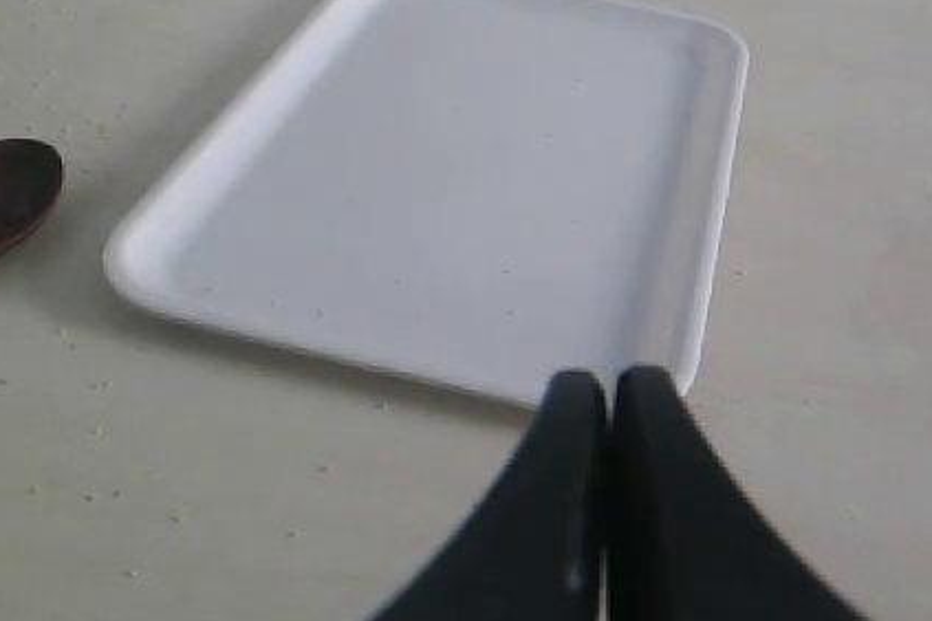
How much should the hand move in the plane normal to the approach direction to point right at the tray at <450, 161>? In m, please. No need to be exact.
0.06 metres to the left; 0.08 metres down
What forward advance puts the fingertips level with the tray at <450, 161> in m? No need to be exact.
about 0.30 metres
